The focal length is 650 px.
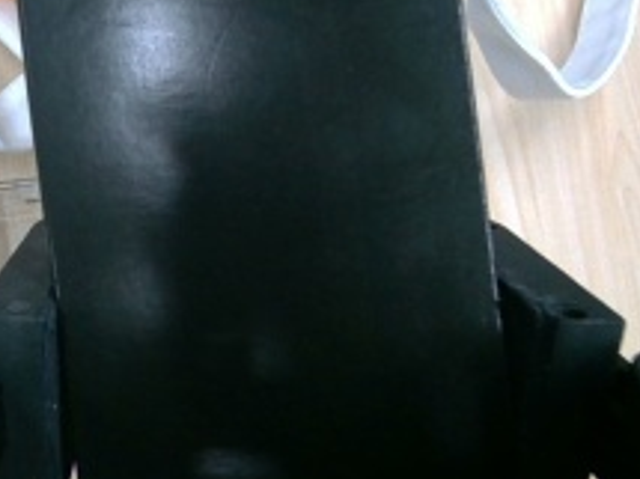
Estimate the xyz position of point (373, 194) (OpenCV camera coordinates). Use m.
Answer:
(0.006, -0.005, 0.075)

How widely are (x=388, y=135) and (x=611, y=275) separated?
0.282 metres

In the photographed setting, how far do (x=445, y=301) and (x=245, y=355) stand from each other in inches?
0.92

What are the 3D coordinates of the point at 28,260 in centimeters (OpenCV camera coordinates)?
(-3.9, 0.3, 8.1)

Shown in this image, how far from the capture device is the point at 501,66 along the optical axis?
247 millimetres

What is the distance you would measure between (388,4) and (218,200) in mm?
29

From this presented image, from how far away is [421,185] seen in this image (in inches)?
2.99

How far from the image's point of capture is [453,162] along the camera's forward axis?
3.02 inches

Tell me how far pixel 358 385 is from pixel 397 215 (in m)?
0.020

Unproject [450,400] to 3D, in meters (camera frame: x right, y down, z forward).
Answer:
(0.014, 0.018, 0.078)

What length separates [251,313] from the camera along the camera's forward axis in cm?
7.4

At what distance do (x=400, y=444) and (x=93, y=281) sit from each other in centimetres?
4.0

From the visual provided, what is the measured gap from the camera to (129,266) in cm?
7.1

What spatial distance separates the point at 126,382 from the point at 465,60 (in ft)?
0.174

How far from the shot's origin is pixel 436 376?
0.255 feet

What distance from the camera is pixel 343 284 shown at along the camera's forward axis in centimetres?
7.5

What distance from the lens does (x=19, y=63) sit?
212 mm

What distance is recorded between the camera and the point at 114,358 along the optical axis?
0.072 meters
